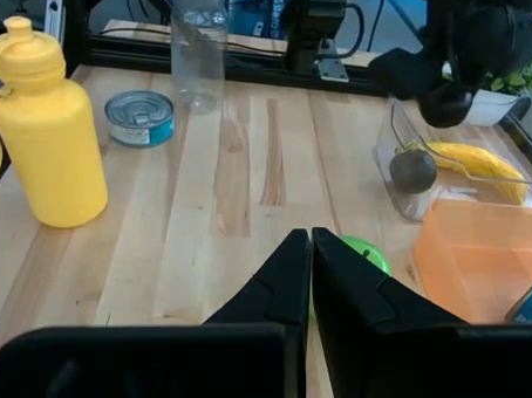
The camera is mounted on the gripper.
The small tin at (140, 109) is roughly 7.7 centimeters across.
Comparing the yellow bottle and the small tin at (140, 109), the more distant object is the small tin.
